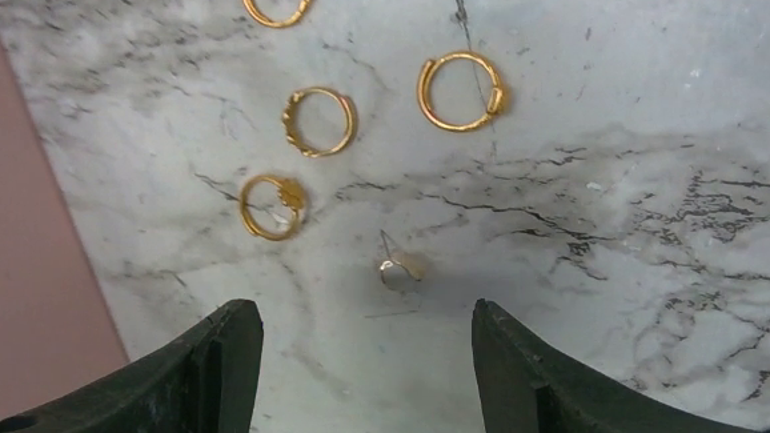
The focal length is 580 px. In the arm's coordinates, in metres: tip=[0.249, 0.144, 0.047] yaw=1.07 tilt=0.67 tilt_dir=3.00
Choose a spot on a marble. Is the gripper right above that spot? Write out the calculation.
Marble: pixel (689, 208)
Going straight down, the gripper lands at: (395, 274)
Error right in the image ≈ 0.080 m
Error up in the image ≈ 0.024 m
Image right, in the arm's axes = (cos(yaw), sin(yaw)) = (cos(1.07), sin(1.07)) = (0.480, 0.877)
Image up, in the arm's axes = (-sin(yaw), cos(yaw)) = (-0.877, 0.480)
Move = error right · image right + error up · image up = 0.080 · (0.480, 0.877) + 0.024 · (-0.877, 0.480) = (0.017, 0.082) m
Goal = tip + move = (0.249, 0.144) + (0.017, 0.082) = (0.266, 0.226) m
Distance to move = √(0.017² + 0.082²) = 0.084 m
Lined up (within 0.02 m)? 0.084 ≥ 0.02, so no
